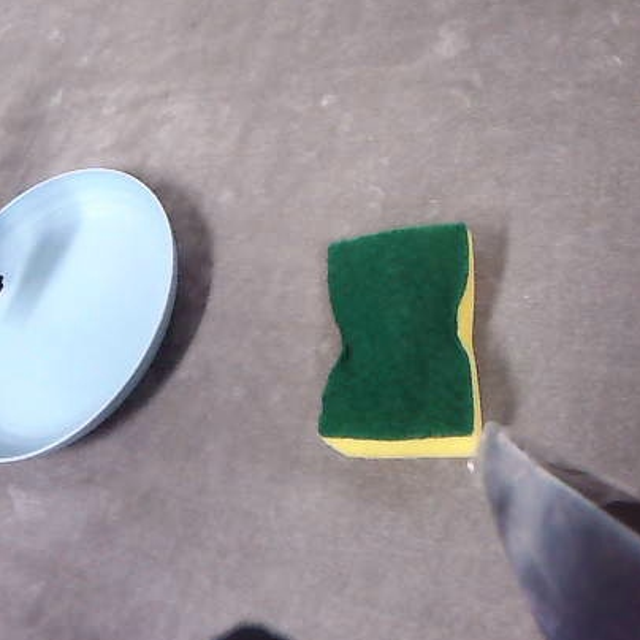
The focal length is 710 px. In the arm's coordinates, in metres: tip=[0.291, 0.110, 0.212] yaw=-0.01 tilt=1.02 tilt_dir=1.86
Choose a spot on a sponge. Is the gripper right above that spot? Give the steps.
Sponge: at (401, 396)
Going straight down, the gripper lands at: (456, 625)
Offset right in the image ≈ -0.002 m
Offset up in the image ≈ 0.083 m
Image right, in the arm's axes = (cos(yaw), sin(yaw)) = (cos(-0.01), sin(-0.01)) = (1.000, -0.010)
Image up, in the arm's axes = (-sin(yaw), cos(yaw)) = (0.010, 1.000)
Move = offset right × image right + offset up × image up = -0.002 × (1.000, -0.010) + 0.083 × (0.010, 1.000) = (-0.001, 0.083) m
Goal = tip + move = (0.291, 0.110) + (-0.001, 0.083) = (0.290, 0.193) m
Length of the move = √((-0.001)² + 0.083²) = 0.083 m
Lined up (within 0.02 m)? 0.083 ≥ 0.02, so no
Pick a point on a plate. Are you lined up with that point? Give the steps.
Plate: at (34, 360)
Going straight down, the gripper lands at: (456, 625)
Offset right in the image ≈ -0.239 m
Offset up in the image ≈ 0.173 m
Image right, in the arm's axes = (cos(yaw), sin(yaw)) = (cos(-0.01), sin(-0.01)) = (1.000, -0.010)
Image up, in the arm's axes = (-sin(yaw), cos(yaw)) = (0.010, 1.000)
Move = offset right × image right + offset up × image up = -0.239 × (1.000, -0.010) + 0.173 × (0.010, 1.000) = (-0.237, 0.175) m
Goal = tip + move = (0.291, 0.110) + (-0.237, 0.175) = (0.054, 0.285) m
Length of the move = √((-0.237)² + 0.175²) = 0.295 m
Lined up (within 0.02 m)? 0.295 ≥ 0.02, so no
